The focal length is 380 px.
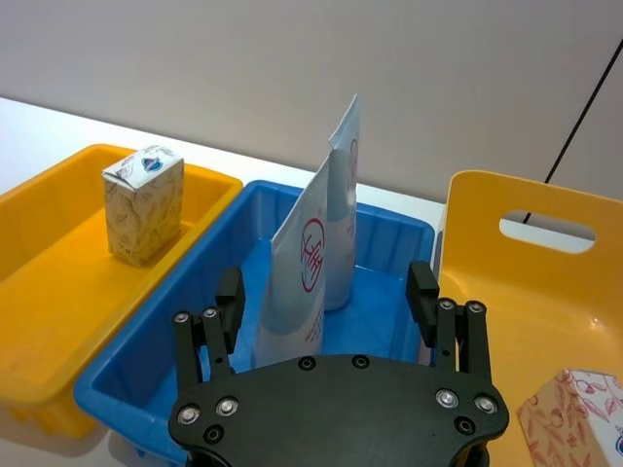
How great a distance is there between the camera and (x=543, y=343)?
0.325 meters

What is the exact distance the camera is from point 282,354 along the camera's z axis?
7.36 inches

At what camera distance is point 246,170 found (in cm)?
51.1

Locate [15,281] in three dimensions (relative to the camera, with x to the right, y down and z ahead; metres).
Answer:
(-0.243, 0.041, 0.308)

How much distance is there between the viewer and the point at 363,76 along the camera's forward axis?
441mm

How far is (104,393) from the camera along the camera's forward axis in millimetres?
198

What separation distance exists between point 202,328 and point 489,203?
0.891 ft

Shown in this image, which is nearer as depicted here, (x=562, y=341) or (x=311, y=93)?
(x=562, y=341)

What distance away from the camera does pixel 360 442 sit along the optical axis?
92 millimetres

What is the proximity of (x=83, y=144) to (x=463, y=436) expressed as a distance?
0.566 metres

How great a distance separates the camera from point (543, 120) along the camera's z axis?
0.416m

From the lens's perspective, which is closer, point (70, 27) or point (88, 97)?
point (70, 27)

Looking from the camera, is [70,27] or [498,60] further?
[70,27]

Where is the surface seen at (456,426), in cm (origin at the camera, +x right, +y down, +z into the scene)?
(3.6, 4.9, 9.6)

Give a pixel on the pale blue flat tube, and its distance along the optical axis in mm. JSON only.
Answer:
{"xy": [307, 282], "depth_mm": 175}

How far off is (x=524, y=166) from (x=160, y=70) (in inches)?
18.96

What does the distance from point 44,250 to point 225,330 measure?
0.907ft

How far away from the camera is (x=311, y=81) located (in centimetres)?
46.1
